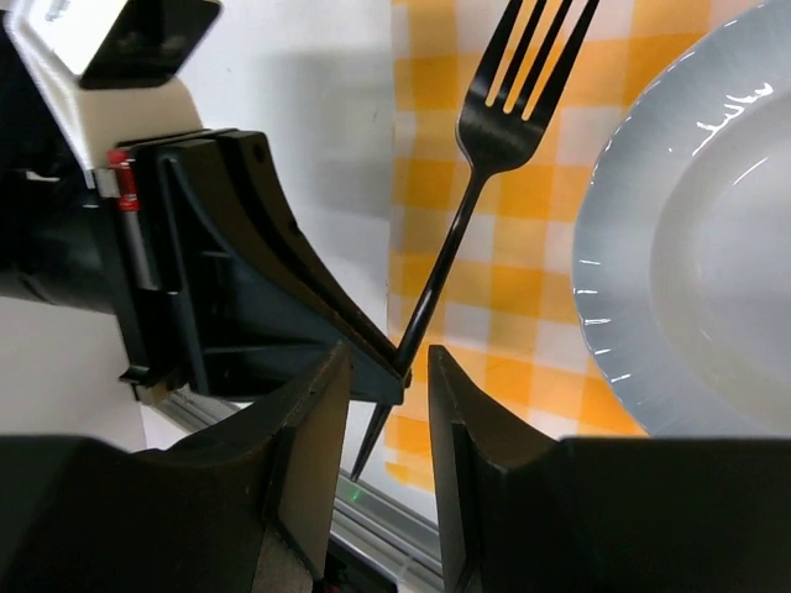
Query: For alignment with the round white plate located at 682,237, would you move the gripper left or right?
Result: right
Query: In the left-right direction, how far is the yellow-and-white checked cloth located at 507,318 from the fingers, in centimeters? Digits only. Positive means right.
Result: 5.7
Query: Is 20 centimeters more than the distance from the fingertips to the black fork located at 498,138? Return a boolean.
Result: true
